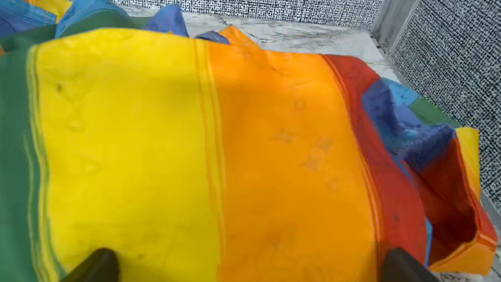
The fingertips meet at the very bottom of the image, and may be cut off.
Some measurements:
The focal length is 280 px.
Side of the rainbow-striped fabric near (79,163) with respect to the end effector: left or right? left
